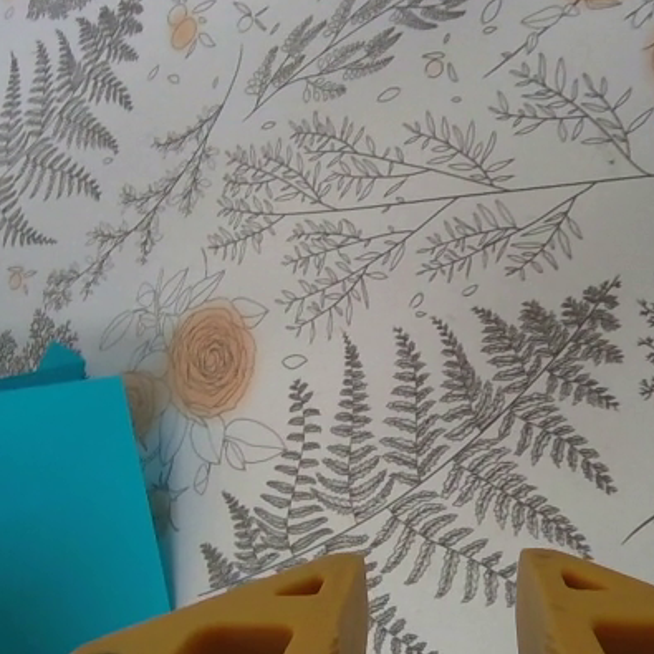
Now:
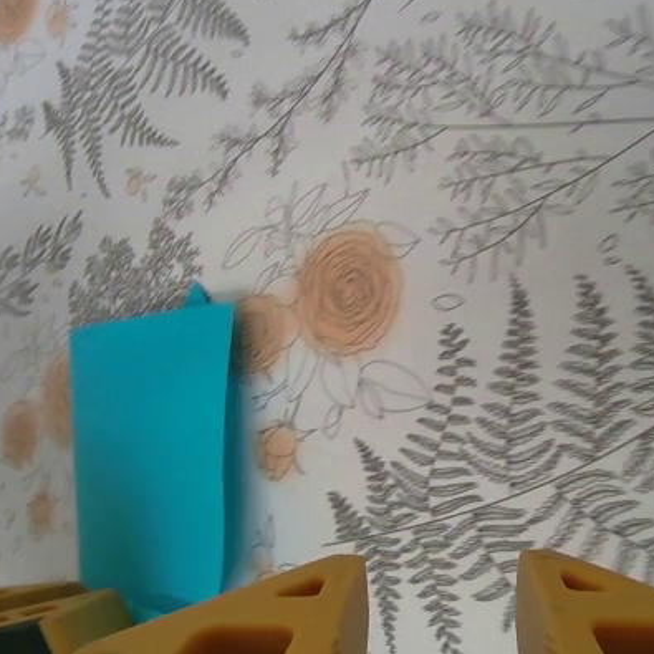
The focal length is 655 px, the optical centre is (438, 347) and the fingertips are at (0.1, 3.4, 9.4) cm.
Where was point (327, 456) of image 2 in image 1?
[197, 511]
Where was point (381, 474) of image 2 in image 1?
[246, 521]
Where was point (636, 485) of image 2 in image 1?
[454, 500]
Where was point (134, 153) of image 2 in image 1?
[16, 252]
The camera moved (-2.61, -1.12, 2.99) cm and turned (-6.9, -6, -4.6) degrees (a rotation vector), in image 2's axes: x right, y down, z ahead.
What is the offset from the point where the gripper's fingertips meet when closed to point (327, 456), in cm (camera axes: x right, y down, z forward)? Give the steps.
Match in image 1: (197, 511)
Lens distortion: small
Without the rotation = (197, 511) rotated by (6.9, 6, 4.6) degrees = (268, 409)
Parallax in x = 268 - 327 = -59 px
Pixels from centre = 268 - 438 = -170 px
Depth = (focal length * move right - pixels from centre * move ahead) / parallax = (655 * (-2.61) - (-170) * 2.99) / (-59) = (-1709.55 - (-508.3)) / (-59) = -1201.25 / (-59) = 20.4 cm
Right of the camera = (x - centre x) * depth / focal length = (327 - 438) * 20.4 / 655 = -3.5 cm
Down from the camera = (y - centre y) * depth / focal length = (456 - 347) * 20.4 / 655 = 3.4 cm
From the fingertips = (right, down, depth) - fingertips = (-3.5, 3.4, 20.4) - (0.1, 3.4, 9.4) = (-3.6, 0.0, 11.0) cm
Would closing now pinch that exact spot? no
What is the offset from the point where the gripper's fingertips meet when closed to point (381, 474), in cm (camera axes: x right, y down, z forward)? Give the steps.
Match in image 1: (246, 521)
Lens distortion: small
Without the rotation = (246, 521) rotated by (6.9, 6, 4.6) degrees = (312, 423)
Parallax in x = 312 - 381 = -69 px
Pixels from centre = 312 - 438 = -126 px
Depth = (focal length * move right - pixels from centre * move ahead) / parallax = (655 * (-2.61) - (-126) * 2.99) / (-69) = (-1709.55 - (-376.74)) / (-69) = -1332.81 / (-69) = 19.3 cm
Right of the camera = (x - centre x) * depth / focal length = (381 - 438) * 19.3 / 655 = -1.7 cm
Down from the camera = (y - centre y) * depth / focal length = (474 - 347) * 19.3 / 655 = 3.7 cm
From the fingertips = (right, down, depth) - fingertips = (-1.7, 3.7, 19.3) - (0.1, 3.4, 9.4) = (-1.8, 0.3, 9.9) cm
Would closing now pinch that exact spot? no
